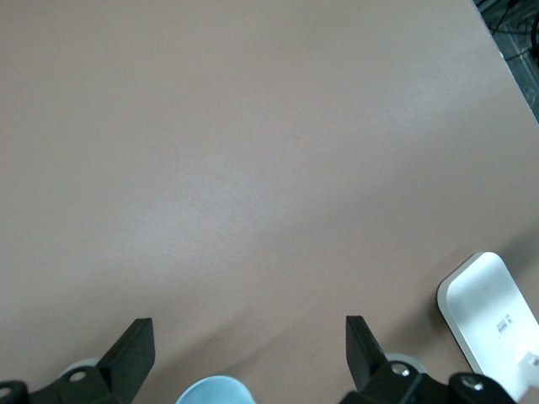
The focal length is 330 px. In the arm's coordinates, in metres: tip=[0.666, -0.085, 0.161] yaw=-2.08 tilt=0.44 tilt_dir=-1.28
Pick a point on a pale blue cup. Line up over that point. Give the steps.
Pale blue cup: at (214, 389)
Where the gripper would land: (207, 296)
Error right in the picture ≈ 0.005 m
Error up in the picture ≈ -0.081 m
Picture right, in the arm's axes = (cos(yaw), sin(yaw)) = (cos(-2.08), sin(-2.08)) = (-0.487, -0.873)
Picture up, in the arm's axes = (-sin(yaw), cos(yaw)) = (0.873, -0.487)
Move = error right · picture right + error up · picture up = 0.005 · (-0.487, -0.873) + (-0.081) · (0.873, -0.487) = (-0.073, 0.035) m
Goal = tip + move = (0.666, -0.085) + (-0.073, 0.035) = (0.593, -0.050) m
Distance to move = √((-0.073)² + 0.035²) = 0.081 m
Lined up before the move (within 0.02 m)? 0.081 ≥ 0.02, so no
